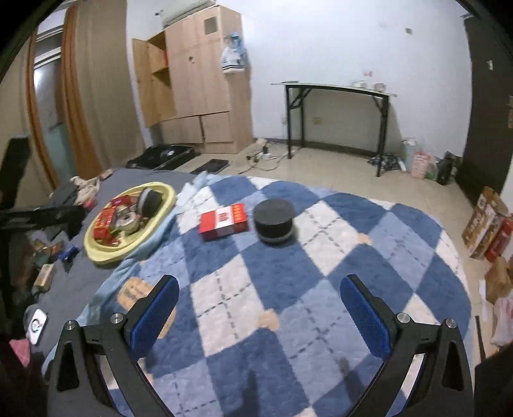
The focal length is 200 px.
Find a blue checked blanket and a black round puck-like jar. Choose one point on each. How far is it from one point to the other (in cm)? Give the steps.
Blue checked blanket: pixel (288, 288), depth ≈ 28.5 cm
Black round puck-like jar: pixel (274, 221), depth ≈ 33.5 cm
Gap in the image plane ≈ 10.3 cm
Depth gap = 33.5 - 28.5 = 5.0 cm
Distance = √(gap in the image plane² + depth gap²) = √(10.3² + 5.0²) = 11.4 cm
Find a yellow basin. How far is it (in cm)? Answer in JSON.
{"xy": [102, 253], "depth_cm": 35.5}
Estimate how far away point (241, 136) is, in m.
1.99
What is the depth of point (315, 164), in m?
1.68
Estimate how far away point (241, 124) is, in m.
1.94
